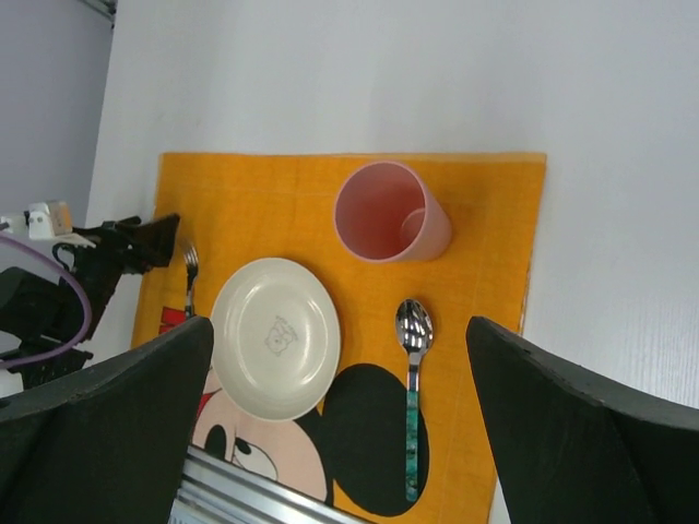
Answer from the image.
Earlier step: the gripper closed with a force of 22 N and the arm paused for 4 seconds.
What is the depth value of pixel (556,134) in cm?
41.8
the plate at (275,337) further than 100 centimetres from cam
no
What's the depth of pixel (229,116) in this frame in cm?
62.5
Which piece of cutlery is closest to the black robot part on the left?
The fork is the piece of cutlery closest to the black robot part on the left.
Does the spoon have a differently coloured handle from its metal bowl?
Yes, the spoon's handle is green while its bowl is silver metal.
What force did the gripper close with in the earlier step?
The gripper closed with a force of 22 N.
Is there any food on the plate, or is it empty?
The plate is empty, with just a small drawing printed in its middle.
